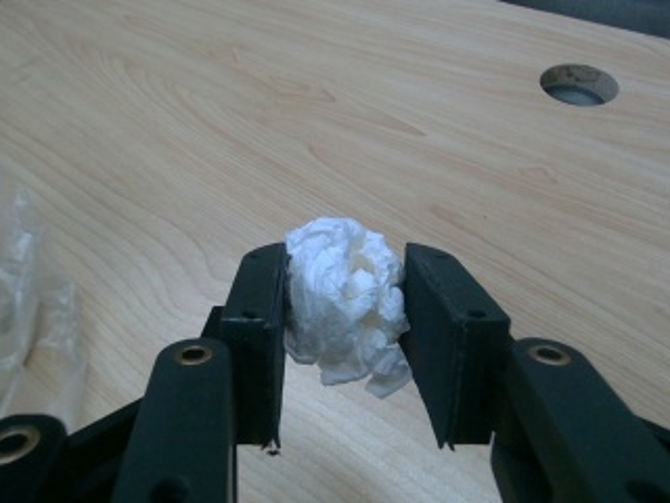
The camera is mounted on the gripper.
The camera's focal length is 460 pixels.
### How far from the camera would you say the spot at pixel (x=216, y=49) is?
Its depth is about 378 mm.

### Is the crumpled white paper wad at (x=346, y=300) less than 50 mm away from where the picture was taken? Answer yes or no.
no

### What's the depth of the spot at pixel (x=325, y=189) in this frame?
The spot at pixel (x=325, y=189) sits about 276 mm away.

